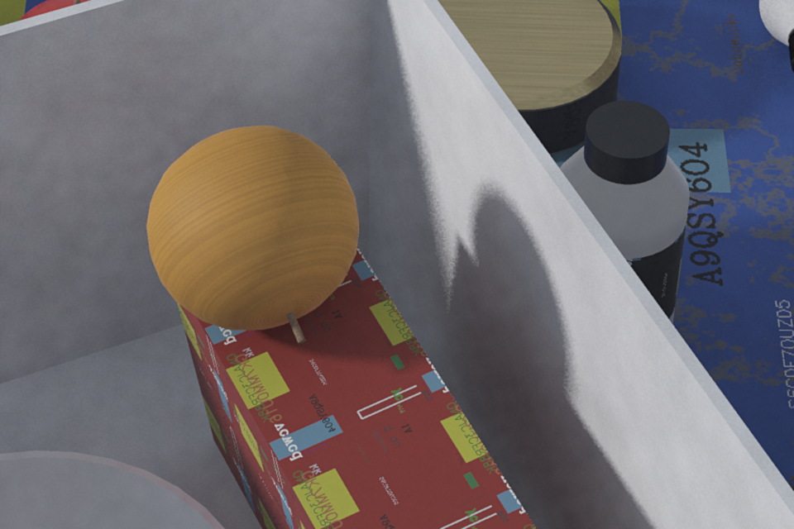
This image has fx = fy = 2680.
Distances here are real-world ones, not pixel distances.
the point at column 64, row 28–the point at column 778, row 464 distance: 306 mm
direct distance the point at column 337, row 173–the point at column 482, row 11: 260 mm
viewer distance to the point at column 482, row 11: 1098 mm
